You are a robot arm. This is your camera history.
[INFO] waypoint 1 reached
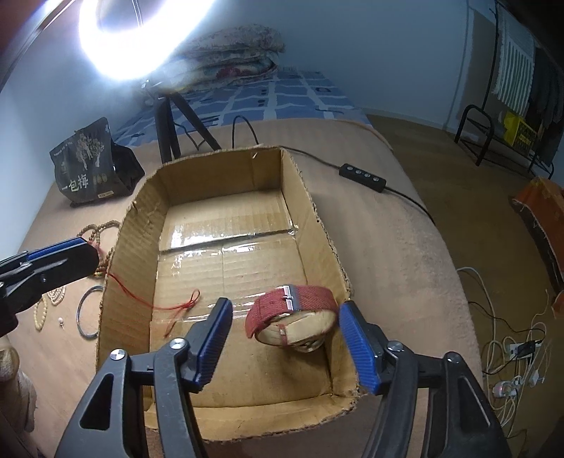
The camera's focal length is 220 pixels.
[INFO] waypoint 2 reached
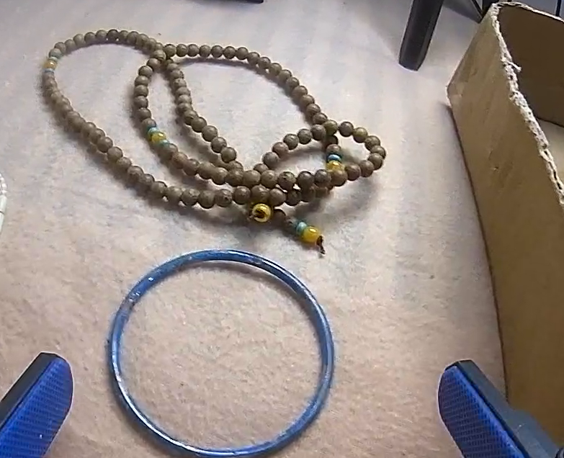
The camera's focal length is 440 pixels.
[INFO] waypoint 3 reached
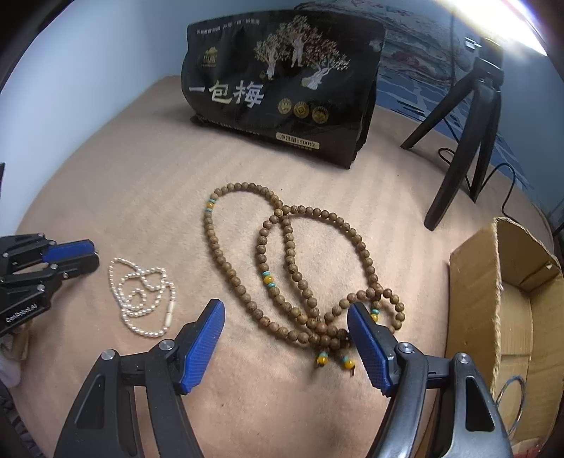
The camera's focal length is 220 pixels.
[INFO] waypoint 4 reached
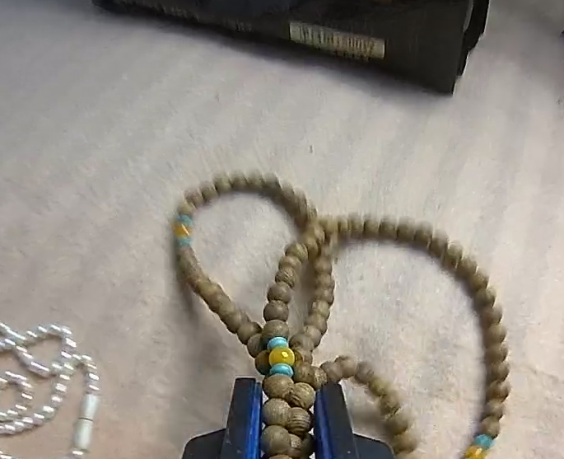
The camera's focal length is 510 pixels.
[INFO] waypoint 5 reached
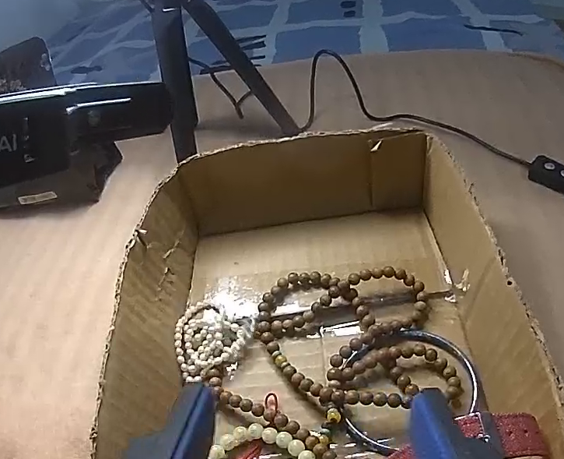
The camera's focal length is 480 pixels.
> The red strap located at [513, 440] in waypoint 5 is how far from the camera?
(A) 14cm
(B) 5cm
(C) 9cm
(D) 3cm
A
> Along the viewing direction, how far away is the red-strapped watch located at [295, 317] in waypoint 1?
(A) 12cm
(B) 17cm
A
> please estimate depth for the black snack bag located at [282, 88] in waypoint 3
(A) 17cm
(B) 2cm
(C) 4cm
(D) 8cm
A
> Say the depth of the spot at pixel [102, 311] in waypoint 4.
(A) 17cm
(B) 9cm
A
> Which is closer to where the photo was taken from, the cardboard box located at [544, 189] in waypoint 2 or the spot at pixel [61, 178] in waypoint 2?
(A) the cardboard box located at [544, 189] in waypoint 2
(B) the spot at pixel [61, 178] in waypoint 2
A
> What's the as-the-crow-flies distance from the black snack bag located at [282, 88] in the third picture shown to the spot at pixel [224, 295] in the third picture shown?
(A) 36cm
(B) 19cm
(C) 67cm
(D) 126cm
B
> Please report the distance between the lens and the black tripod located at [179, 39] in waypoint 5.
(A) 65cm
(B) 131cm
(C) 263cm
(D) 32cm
D
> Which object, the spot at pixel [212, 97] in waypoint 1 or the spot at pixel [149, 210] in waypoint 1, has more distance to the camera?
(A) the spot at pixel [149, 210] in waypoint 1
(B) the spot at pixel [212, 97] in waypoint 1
B
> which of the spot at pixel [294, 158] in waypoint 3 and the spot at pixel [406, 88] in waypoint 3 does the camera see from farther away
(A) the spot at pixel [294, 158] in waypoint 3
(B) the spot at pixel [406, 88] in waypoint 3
B
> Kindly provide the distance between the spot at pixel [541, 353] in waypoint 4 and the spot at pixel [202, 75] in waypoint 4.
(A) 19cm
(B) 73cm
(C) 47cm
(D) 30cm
A
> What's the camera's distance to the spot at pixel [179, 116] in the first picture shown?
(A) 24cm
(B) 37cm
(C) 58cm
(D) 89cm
C
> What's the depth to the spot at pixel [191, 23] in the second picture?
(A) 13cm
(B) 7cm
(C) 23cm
C
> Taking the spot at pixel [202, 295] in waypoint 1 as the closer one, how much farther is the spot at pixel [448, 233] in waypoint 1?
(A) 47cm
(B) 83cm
A
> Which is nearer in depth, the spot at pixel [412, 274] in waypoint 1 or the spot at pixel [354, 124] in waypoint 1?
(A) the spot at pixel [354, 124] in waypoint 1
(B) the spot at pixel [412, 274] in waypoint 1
B
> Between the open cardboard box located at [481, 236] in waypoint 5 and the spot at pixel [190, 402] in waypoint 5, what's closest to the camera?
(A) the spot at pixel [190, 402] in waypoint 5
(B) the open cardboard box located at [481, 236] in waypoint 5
A
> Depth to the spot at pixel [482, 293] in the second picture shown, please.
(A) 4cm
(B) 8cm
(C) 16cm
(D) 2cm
C
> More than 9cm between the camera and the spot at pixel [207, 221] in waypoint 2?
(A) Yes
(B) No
A
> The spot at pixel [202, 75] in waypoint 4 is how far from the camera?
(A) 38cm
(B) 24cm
B
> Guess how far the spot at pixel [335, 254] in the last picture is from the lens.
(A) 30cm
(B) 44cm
A
